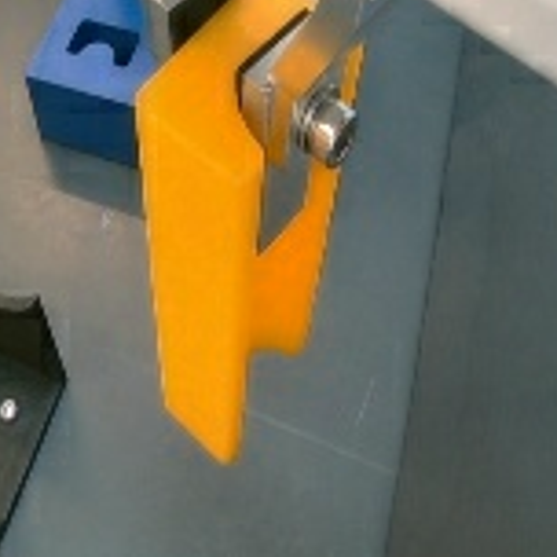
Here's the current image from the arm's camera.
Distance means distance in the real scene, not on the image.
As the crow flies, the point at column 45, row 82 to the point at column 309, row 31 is 34.4 centimetres.
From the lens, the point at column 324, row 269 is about 41.0 centimetres away.
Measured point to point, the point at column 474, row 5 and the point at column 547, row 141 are 35.2 centimetres apart.
